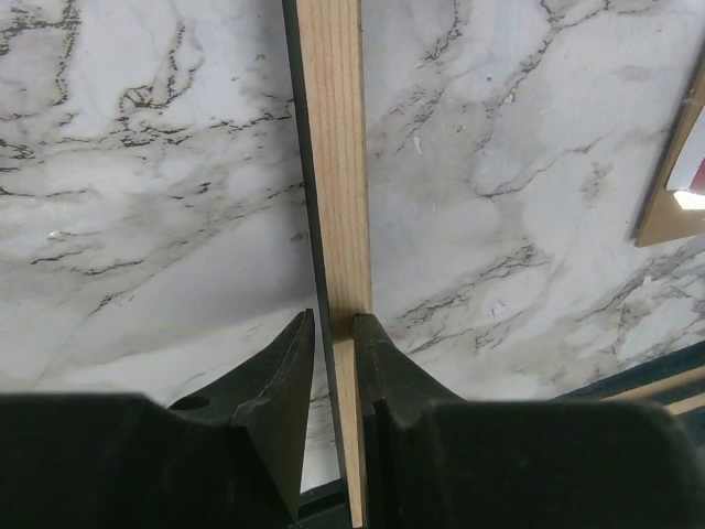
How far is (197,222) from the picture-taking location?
0.136 meters

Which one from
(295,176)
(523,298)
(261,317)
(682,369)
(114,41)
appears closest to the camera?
(114,41)

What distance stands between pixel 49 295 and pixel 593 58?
0.648 feet

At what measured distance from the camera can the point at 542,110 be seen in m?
0.155

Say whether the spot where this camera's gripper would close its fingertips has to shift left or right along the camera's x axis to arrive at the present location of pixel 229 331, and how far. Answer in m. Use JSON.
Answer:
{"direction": "left", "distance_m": 0.040}

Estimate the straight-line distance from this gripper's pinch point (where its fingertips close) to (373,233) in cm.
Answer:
3.6

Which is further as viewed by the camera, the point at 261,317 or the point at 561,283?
the point at 561,283

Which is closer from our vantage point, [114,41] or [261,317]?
[114,41]

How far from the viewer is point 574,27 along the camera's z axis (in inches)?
5.59

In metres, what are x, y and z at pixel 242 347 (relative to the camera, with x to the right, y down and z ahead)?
(-0.043, 0.030, 0.166)

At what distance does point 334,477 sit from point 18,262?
17.9 centimetres

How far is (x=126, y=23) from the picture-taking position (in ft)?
0.344

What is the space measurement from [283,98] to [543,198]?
0.112 metres

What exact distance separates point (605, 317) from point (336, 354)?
0.533 ft

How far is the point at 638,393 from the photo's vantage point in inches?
10.56

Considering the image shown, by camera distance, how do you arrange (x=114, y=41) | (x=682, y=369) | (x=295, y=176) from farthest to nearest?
(x=682, y=369) > (x=295, y=176) > (x=114, y=41)

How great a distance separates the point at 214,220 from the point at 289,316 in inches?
1.90

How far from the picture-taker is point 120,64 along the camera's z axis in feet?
0.356

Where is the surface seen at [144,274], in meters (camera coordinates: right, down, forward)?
(-0.068, 0.002, 0.139)

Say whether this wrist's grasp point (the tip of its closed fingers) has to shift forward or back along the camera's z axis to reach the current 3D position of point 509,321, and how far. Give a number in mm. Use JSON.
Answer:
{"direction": "forward", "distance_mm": 60}

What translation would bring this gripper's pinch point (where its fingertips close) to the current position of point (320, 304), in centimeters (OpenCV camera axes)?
(-0.7, -0.6, 1.4)

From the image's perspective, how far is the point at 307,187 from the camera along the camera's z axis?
0.437 ft

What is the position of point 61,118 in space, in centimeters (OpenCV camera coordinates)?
(-7.6, -3.9, 11.0)

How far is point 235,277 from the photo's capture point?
15.0 cm

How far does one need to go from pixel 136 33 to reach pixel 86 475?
0.112 m

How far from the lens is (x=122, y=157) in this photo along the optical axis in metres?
0.120

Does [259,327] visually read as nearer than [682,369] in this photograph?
Yes
